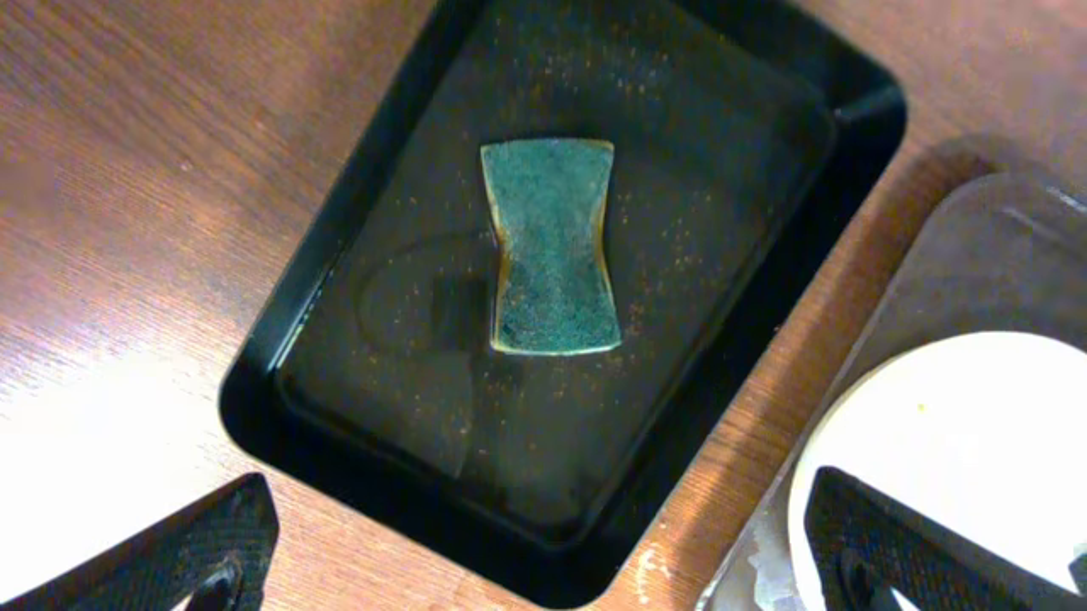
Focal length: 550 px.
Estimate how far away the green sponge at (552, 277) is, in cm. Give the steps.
Physical size: about 9.1 cm
Endpoints: (547, 137), (555, 355)
Apparent size = sqrt((555 - 547)^2 + (355 - 137)^2) = 218 px
Depth = focal length * physical size / apparent size = 550 * 9.1 / 218 = 23.0 cm
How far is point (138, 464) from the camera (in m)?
0.27
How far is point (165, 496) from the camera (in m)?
0.27
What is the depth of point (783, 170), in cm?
26.4
